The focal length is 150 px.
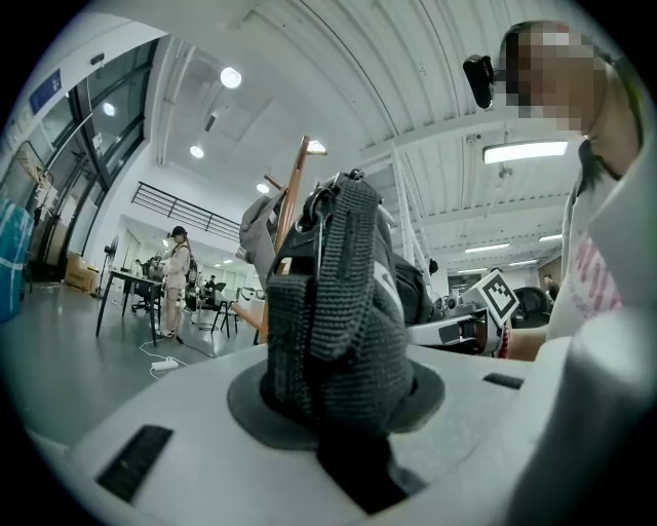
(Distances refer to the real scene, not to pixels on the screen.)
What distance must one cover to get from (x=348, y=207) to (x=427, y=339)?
0.595 ft

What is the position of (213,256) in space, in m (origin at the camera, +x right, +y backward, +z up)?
(-4.355, -4.921, 0.123)

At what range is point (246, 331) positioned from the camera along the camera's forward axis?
277.4cm

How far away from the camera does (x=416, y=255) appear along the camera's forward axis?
33.42 inches

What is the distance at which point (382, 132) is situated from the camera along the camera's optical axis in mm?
1398

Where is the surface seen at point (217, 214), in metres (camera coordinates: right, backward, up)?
(-4.207, -4.859, 1.684)

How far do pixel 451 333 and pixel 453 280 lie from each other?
5760 mm

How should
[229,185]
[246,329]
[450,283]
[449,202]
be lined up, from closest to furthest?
[449,202]
[246,329]
[450,283]
[229,185]

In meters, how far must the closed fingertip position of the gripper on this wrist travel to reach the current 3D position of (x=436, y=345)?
0.13

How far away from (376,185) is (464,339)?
98.4 cm

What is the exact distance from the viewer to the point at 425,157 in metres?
1.59

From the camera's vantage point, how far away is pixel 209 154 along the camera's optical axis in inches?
140.52

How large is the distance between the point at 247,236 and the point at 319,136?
1.81m

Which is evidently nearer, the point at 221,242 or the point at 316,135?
the point at 316,135

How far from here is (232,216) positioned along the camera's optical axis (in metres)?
5.35

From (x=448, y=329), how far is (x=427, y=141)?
1899mm

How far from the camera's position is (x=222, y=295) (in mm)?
2528

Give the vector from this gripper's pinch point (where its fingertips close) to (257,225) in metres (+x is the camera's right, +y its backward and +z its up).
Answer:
(-0.180, -0.226, 0.133)

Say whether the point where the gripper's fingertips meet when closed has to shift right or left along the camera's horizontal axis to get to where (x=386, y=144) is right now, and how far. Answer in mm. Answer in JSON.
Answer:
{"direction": "right", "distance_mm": 621}

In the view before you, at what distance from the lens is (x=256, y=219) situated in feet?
1.27

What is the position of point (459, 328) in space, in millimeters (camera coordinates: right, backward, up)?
(154, -145, -82)

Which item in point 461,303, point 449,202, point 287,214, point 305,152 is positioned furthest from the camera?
point 449,202

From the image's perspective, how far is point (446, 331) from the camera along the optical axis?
15.0 centimetres

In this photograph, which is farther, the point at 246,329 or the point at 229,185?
the point at 229,185

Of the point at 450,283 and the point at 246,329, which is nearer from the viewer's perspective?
the point at 246,329

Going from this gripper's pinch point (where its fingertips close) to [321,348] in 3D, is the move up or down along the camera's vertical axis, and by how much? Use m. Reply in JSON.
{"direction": "up", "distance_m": 0.018}

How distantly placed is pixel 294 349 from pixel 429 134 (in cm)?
199.1
